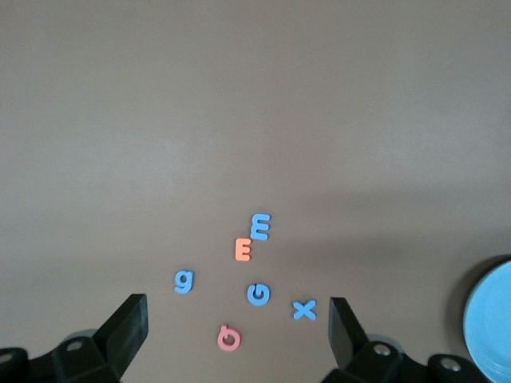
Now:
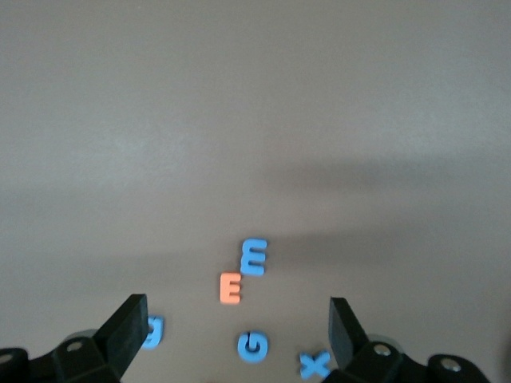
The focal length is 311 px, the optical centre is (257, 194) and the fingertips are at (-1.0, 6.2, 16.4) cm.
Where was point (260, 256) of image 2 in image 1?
[265, 226]
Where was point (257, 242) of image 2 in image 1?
[263, 216]
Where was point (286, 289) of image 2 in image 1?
[283, 251]
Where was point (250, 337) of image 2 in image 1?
[256, 286]
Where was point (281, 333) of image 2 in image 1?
[279, 284]
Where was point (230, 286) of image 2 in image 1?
[242, 248]
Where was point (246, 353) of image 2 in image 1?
[253, 299]
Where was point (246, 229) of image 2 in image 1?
[255, 207]
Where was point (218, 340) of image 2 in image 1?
[233, 289]
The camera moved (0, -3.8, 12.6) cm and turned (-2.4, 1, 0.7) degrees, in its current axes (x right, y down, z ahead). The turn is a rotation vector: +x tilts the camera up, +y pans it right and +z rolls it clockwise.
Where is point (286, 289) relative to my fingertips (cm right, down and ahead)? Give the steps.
In image 1: (283, 251)
Lens distortion: small
Corrected for the turn = (283, 251) rotated by (2.4, -1, -0.7) degrees = (278, 237)
Disparity in y = 237 - 289 = -52 px
Pixels from centre = 237 - 194 = 43 px
Depth = (focal length * move down - pixels from centre * move ahead) / disparity = (311 * (-3.8) - 43 * 12.6) / (-52) = (-1181.8 - 541.8) / (-52) = -1723.6 / (-52) = 33.1 cm
Right of the camera = (x - centre x) * depth / focal length = (286 - 257) * 33.1 / 311 = 3.1 cm
Down from the camera = (y - centre y) * depth / focal length = (289 - 194) * 33.1 / 311 = 10.1 cm
From the fingertips = (right, down, depth) - fingertips = (3.1, 10.1, 33.1) - (-1.0, 6.2, 16.4) = (4.1, 3.9, 16.7) cm
Would closing now pinch that exact spot? no
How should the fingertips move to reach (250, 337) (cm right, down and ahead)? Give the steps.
In image 1: (256, 286)
Lens distortion: small
Corrected for the turn = (256, 286) rotated by (2.4, -1, -0.7) degrees = (252, 272)
Disparity in y = 272 - 337 = -65 px
Pixels from centre = 272 - 194 = 78 px
Depth = (focal length * move down - pixels from centre * move ahead) / disparity = (311 * (-3.8) - 78 * 12.6) / (-65) = (-1181.8 - 982.8) / (-65) = -2164.6 / (-65) = 33.3 cm
Right of the camera = (x - centre x) * depth / focal length = (250 - 257) * 33.3 / 311 = -0.7 cm
Down from the camera = (y - centre y) * depth / focal length = (337 - 194) * 33.3 / 311 = 15.3 cm
From the fingertips = (right, down, depth) - fingertips = (-0.7, 15.3, 33.3) - (-1.0, 6.2, 16.4) = (0.3, 9.1, 16.9) cm
Would closing now pinch that exact spot? no
